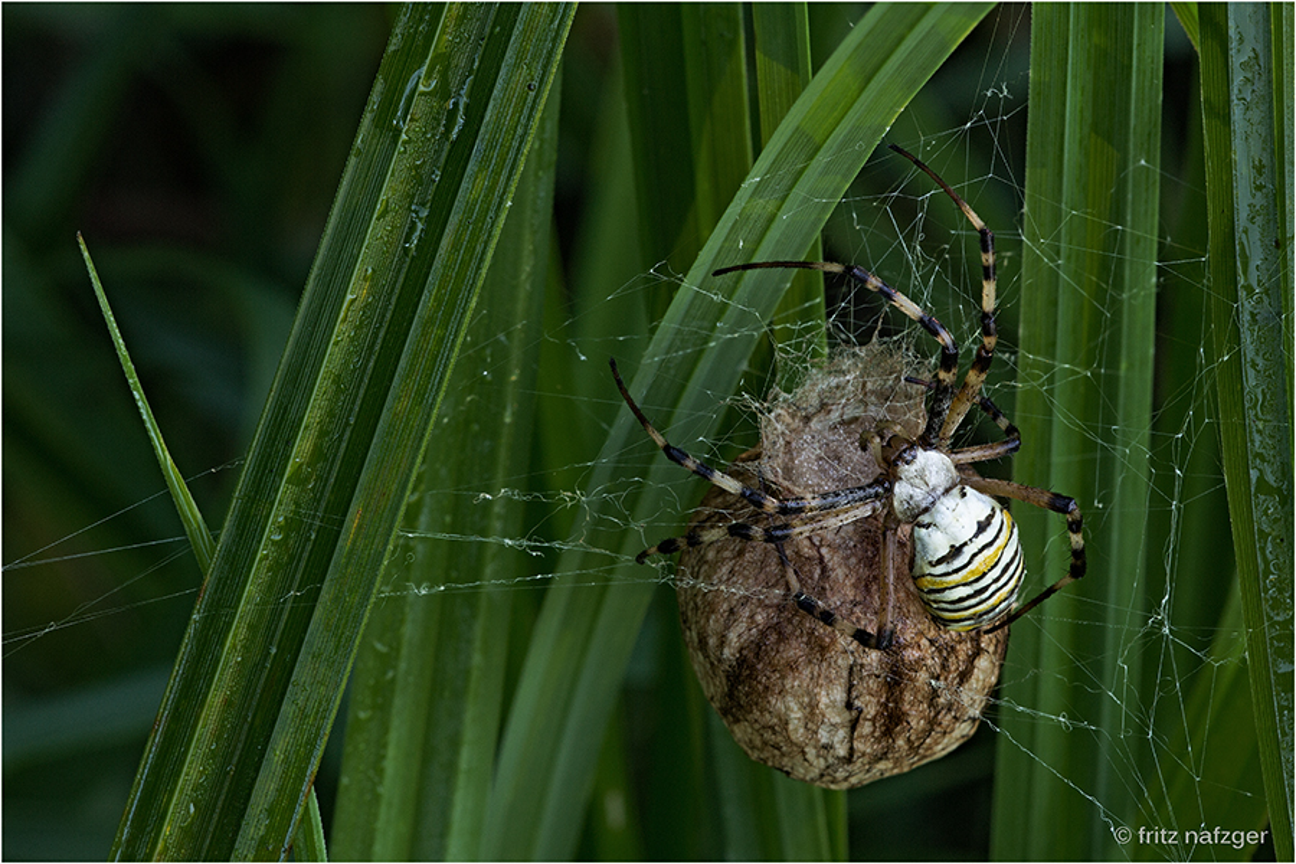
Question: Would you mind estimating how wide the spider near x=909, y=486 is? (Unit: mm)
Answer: 31 mm

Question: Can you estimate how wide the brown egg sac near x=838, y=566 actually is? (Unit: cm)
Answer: 2.2 cm

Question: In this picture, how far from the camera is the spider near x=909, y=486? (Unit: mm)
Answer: 84 mm

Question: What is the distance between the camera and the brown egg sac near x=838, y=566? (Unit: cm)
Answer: 7.4 cm

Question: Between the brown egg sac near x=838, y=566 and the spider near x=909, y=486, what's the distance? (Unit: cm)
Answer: 1.4 cm

